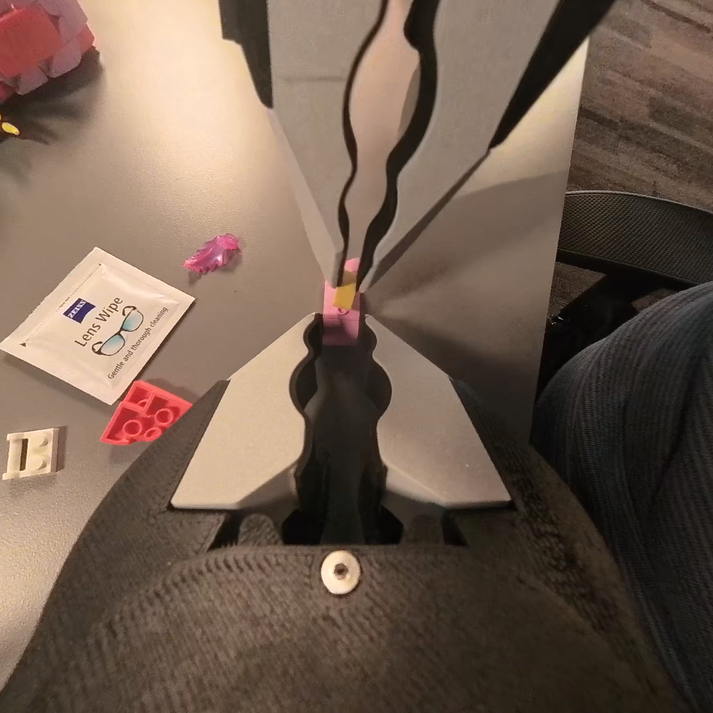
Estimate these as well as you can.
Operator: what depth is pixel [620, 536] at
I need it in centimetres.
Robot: About 17.0 cm.
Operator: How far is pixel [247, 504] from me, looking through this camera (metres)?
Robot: About 0.063 m.
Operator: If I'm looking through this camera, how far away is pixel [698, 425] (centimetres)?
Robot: About 14.8 cm.
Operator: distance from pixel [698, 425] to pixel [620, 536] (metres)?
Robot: About 0.066 m.
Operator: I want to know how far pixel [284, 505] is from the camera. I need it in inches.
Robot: About 2.7 in.
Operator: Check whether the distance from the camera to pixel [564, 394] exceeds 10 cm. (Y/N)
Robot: Y.
